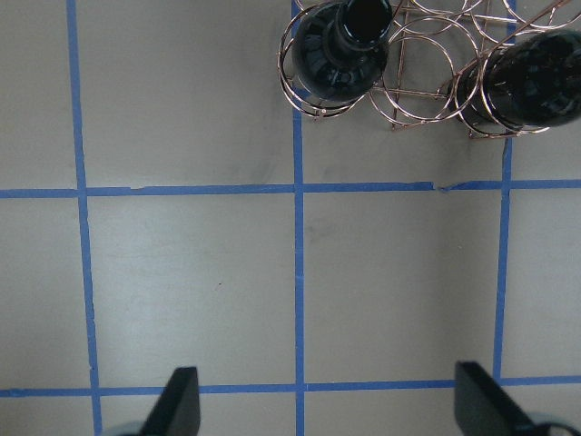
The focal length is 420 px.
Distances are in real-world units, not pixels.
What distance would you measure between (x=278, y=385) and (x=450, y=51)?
43.2 cm

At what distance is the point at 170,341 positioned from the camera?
1.632 ft

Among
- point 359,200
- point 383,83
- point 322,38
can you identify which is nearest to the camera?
point 322,38

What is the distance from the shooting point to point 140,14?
1.497 ft

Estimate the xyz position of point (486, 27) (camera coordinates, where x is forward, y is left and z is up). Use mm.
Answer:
(464, -214, 210)

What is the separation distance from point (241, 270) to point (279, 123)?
0.173m

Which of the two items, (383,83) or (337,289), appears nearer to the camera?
(383,83)

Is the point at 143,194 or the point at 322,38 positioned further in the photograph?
the point at 143,194

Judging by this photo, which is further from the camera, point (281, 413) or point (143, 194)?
point (281, 413)

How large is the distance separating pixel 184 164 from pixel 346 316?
256 mm

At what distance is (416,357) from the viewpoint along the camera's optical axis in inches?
19.90

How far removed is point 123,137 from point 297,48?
0.254m

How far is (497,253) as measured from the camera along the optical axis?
49.4 cm

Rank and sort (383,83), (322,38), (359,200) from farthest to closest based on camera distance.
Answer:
(359,200) > (383,83) > (322,38)

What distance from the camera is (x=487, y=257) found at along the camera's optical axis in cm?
49.4

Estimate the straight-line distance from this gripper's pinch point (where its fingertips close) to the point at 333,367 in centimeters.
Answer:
36.7

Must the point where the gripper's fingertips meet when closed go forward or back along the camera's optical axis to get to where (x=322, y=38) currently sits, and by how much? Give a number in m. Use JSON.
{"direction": "forward", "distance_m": 0.126}

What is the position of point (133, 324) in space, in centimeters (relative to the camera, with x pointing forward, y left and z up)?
(49.4, 18.5, -12.5)

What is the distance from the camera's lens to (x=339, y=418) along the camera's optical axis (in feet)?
1.680

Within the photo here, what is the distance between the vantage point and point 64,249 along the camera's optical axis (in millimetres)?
483

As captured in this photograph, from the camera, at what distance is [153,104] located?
0.467m

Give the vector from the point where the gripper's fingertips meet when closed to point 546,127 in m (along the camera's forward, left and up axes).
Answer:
(0.168, -0.186, 0.128)

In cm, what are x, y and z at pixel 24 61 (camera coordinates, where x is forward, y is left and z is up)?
(45.9, 29.3, 17.2)

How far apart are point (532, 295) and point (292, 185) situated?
1.026 feet

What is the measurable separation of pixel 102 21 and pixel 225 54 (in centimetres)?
13.8

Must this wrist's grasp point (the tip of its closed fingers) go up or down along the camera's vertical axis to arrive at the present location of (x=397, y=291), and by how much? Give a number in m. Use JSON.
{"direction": "down", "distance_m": 0.028}

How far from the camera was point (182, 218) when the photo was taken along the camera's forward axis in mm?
482
